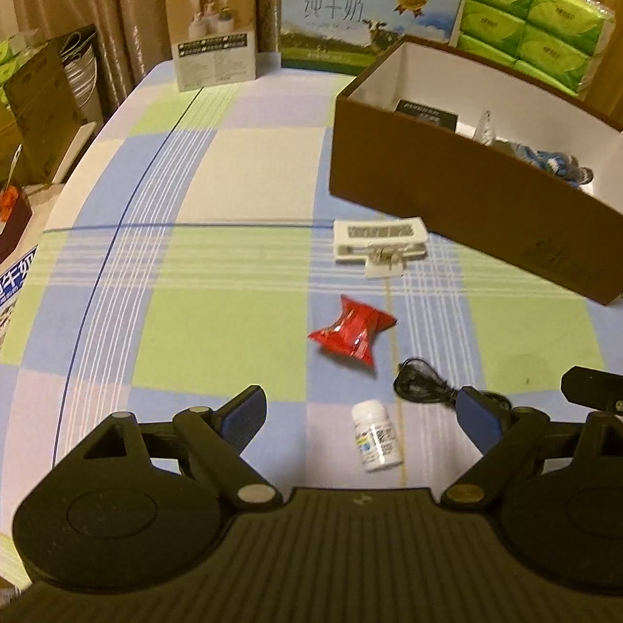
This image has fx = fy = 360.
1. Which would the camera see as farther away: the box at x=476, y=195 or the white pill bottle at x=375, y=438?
the box
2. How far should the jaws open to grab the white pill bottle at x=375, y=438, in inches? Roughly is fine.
1 inch
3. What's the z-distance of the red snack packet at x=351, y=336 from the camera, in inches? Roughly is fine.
10 inches
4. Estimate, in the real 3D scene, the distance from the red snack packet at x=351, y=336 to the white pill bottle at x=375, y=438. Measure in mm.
74 millimetres
